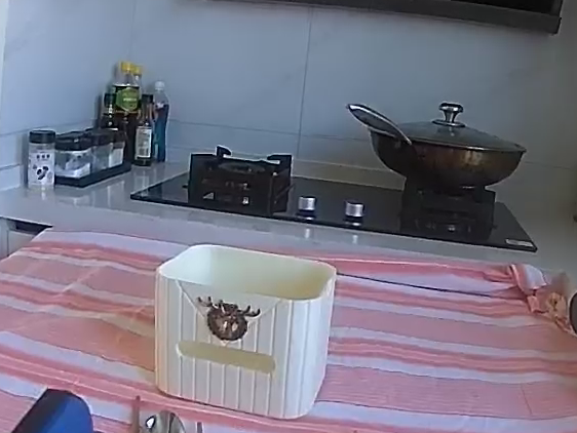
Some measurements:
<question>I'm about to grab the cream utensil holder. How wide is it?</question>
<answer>166 millimetres</answer>
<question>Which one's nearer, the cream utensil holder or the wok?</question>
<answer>The cream utensil holder</answer>
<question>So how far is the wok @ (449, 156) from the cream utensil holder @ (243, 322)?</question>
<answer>693 millimetres</answer>
